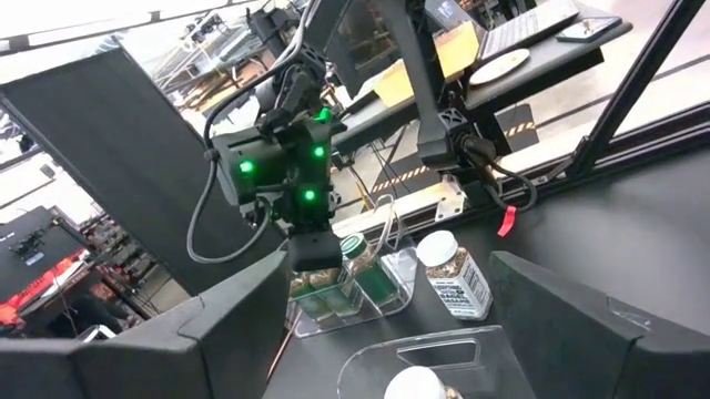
Q: if the hand moves 0.8 m straight ahead, does it still fall short of the green-lidded spice jar at (366, 266)
A: No.
Q: vertical offset of the green-lidded spice jar at (366, 266) from the tool axis in the gripper frame?
A: 0.197 m down in the tool frame.
